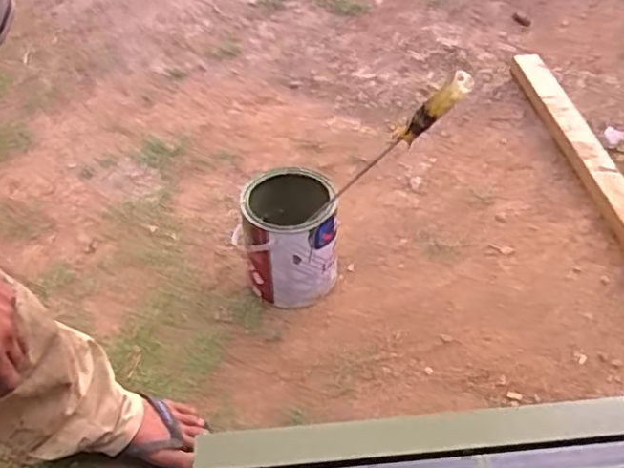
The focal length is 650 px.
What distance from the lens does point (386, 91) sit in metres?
1.608

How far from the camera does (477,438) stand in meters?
0.801

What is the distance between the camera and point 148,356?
111.0 centimetres

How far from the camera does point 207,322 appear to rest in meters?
1.152

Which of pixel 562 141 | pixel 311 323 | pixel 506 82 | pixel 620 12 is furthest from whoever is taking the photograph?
pixel 620 12

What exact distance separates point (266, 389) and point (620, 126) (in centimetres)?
98.4

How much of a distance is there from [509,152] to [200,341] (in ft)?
2.575

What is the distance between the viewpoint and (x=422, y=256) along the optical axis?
1235mm

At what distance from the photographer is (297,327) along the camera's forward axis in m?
1.137

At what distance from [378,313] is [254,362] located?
23.8 cm

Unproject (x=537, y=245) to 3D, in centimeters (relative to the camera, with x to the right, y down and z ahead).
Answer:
(42.6, 2.3, 124.0)

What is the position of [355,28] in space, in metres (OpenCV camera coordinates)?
(0.123, -0.579, 1.828)

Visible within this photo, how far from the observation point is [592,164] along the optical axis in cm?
131.3

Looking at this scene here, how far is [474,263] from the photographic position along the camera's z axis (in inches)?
47.84

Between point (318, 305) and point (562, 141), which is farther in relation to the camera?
point (562, 141)

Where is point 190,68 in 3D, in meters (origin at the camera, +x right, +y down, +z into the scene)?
(-0.331, -0.451, 1.752)

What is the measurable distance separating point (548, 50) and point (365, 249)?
0.844 meters

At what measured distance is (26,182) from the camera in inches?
58.22

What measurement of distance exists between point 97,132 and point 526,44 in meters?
1.140

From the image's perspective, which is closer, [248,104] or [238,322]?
[238,322]

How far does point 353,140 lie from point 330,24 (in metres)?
0.547

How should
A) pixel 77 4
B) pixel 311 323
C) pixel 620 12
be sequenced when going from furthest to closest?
pixel 77 4 > pixel 620 12 > pixel 311 323

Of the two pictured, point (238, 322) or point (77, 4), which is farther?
point (77, 4)
